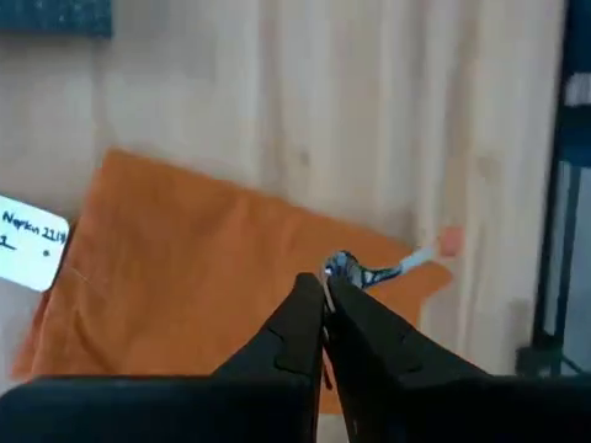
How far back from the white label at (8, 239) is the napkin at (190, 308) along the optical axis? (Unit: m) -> 0.036
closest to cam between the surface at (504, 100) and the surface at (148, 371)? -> surface at (148, 371)
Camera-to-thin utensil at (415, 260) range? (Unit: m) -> 0.300
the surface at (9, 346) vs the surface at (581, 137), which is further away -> surface at (581, 137)
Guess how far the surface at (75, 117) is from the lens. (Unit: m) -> 0.195
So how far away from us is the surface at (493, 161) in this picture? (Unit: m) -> 0.324
